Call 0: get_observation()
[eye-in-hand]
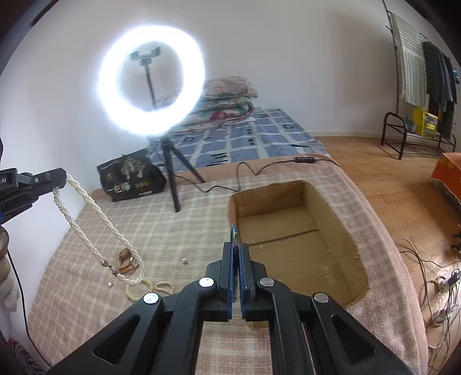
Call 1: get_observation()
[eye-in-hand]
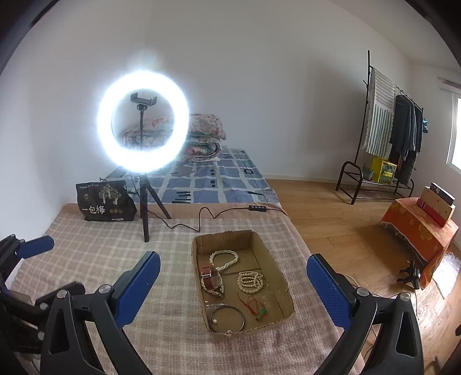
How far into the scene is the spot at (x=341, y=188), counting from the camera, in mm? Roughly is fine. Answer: around 1794 millimetres
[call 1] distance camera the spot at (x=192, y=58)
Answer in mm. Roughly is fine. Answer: around 1193 millimetres
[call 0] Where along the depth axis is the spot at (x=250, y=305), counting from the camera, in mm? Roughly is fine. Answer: around 67 millimetres
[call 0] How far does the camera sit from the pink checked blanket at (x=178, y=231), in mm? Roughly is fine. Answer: around 384 millimetres
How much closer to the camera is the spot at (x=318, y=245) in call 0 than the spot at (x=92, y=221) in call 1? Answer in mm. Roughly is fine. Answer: 228 millimetres
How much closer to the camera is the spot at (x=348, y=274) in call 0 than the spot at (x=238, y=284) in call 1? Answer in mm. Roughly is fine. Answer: 165 millimetres
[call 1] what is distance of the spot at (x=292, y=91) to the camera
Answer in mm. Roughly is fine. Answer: around 1423 millimetres
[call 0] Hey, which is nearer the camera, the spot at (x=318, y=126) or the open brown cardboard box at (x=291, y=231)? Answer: the open brown cardboard box at (x=291, y=231)
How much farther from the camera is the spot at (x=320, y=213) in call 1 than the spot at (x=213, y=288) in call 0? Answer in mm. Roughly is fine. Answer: 1257 millimetres
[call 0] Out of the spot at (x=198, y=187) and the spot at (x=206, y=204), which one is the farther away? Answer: the spot at (x=198, y=187)
